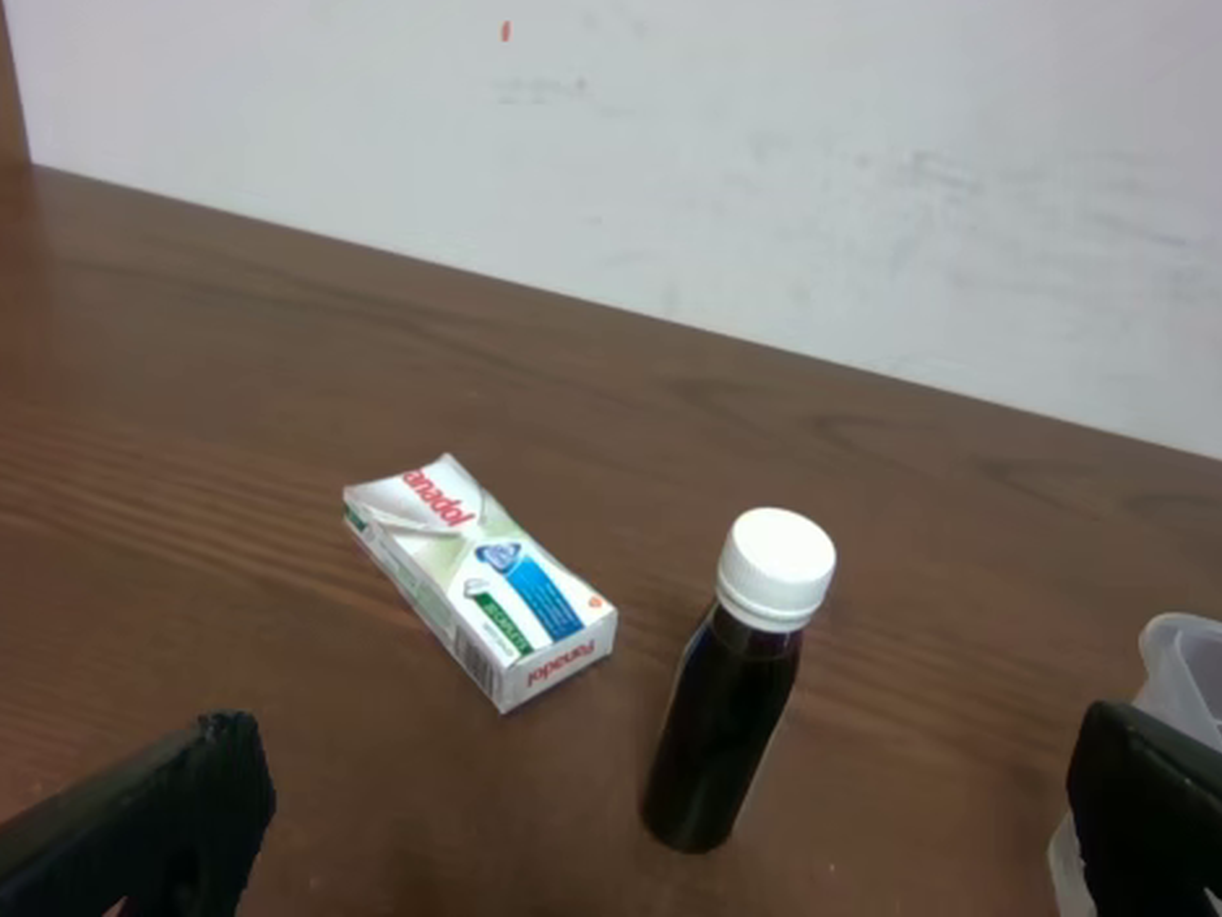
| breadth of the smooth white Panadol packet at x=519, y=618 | 0.048 m. |
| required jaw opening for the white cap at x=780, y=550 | 0.029 m. |
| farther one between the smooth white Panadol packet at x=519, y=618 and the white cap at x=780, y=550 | The smooth white Panadol packet. |
